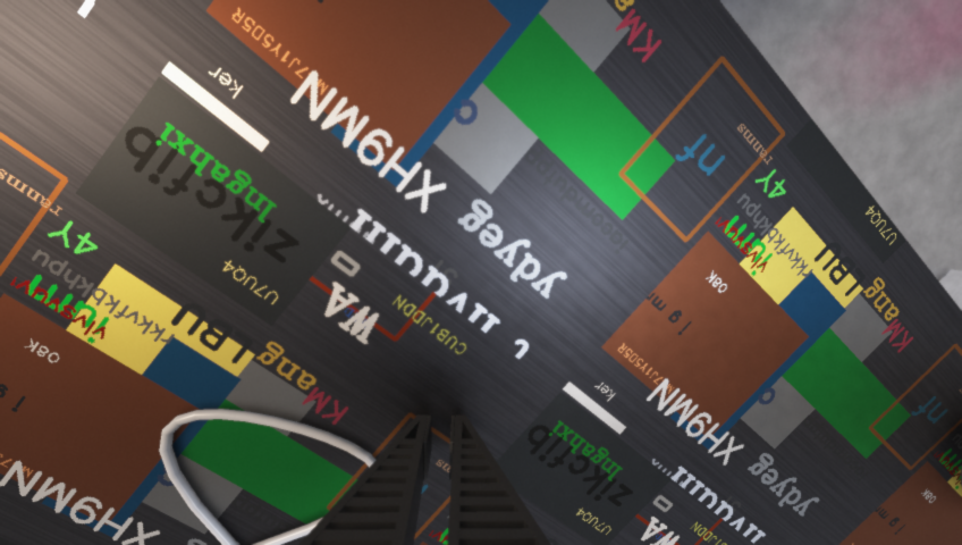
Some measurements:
Measured from the fingertips in the gripper frame, pixel (596, 248) lies 2.6 inches right, 3.2 inches up and 0.3 inches forward.
Counting only the direction the gripper points, pixel (725, 140) is ahead of the jaw tips by 0.5 inches.
The forward distance from the fingertips along the gripper's axis to pixel (651, 233) is 0.4 inches.
Compared with the fingertips, pixel (725, 140) sits off to the side by 4.7 inches right.
The lateral correction needed for pixel (651, 233) is to the right.
To aim directly at pixel (725, 140), the end effector must shift, in its own camera frame, up.
